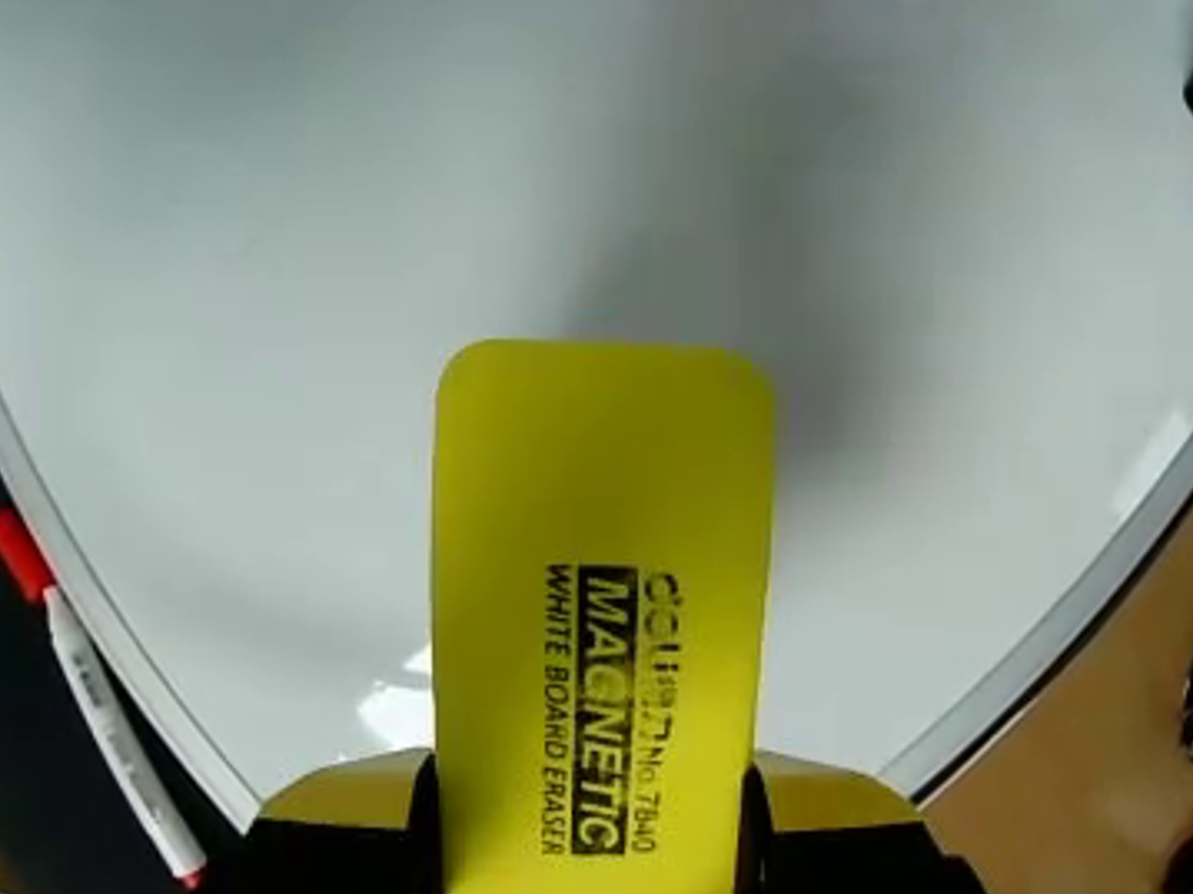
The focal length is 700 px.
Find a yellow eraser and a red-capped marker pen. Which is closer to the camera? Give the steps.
Yellow eraser: at (596, 466), depth ≈ 9.4 cm
Red-capped marker pen: at (21, 556), depth ≈ 19.4 cm
Compare the depths: 9.4 < 19.4
Answer: yellow eraser
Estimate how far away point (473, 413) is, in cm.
9.5
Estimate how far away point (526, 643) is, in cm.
9.1
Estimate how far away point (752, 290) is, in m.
0.197
